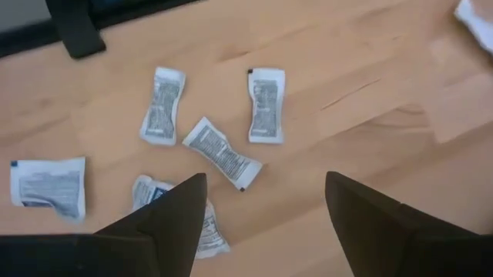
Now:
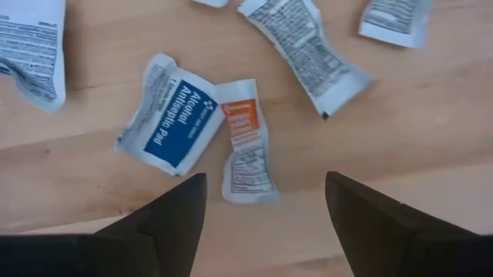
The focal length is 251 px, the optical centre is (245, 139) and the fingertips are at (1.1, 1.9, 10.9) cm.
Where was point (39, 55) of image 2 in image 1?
[69, 190]
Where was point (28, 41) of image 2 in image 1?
[62, 184]
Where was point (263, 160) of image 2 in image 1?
[213, 224]
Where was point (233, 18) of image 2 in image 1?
[180, 148]
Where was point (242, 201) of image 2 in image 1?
[206, 256]
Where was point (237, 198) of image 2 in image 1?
[203, 254]
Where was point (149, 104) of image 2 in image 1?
[138, 204]
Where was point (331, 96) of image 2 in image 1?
[243, 178]
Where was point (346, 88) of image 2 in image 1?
[250, 172]
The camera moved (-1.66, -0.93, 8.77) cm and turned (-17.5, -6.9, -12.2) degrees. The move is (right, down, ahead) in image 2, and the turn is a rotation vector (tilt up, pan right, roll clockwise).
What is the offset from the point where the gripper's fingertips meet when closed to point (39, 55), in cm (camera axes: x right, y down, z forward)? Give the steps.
Same point in image 1: (69, 190)
Lens distortion: small
Without the rotation = (69, 190) rotated by (17.5, 6.9, 12.2) degrees = (111, 79)
Shift in x = 111 − 39 = 72 px
Pixels from centre = 111 − 245 = -134 px
Depth = (focal length × move right − pixels from centre × move ahead) ÷ shift = (251 × (-1.66) − (-134) × 8.77) ÷ 72 = (-416.66 − (-1175.18)) ÷ 72 = 758.52 ÷ 72 = 10.5 cm
Right of the camera = (x − centre x) × depth ÷ focal length = (39 − 245) × 10.5 ÷ 251 = -8.6 cm
Down from the camera = (y − centre y) × depth ÷ focal length = (55 − 139) × 10.5 ÷ 251 = -3.5 cm
From the fingertips = (right, down, depth) − fingertips = (-8.6, -3.5, 10.5) − (1.1, 1.9, 10.9) = (-9.7, -5.4, -0.4) cm
Between the fingers? no
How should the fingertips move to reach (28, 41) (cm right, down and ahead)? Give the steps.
Same point in image 1: (62, 184)
Lens distortion: small
Without the rotation = (62, 184) rotated by (17.5, 6.9, 12.2) degrees = (105, 72)
Shift in x = 105 − 28 = 77 px
Pixels from centre = 105 − 245 = -140 px
Depth = (focal length × move right − pixels from centre × move ahead) ÷ shift = (251 × (-1.66) − (-140) × 8.77) ÷ 77 = (-416.66 − (-1227.8)) ÷ 77 = 811.14 ÷ 77 = 10.5 cm
Right of the camera = (x − centre x) × depth ÷ focal length = (28 − 245) × 10.5 ÷ 251 = -9.1 cm
Down from the camera = (y − centre y) × depth ÷ focal length = (41 − 139) × 10.5 ÷ 251 = -4.1 cm
From the fingertips = (right, down, depth) − fingertips = (-9.1, -4.1, 10.5) − (1.1, 1.9, 10.9) = (-10.2, -6.0, -0.4) cm
Between the fingers? no
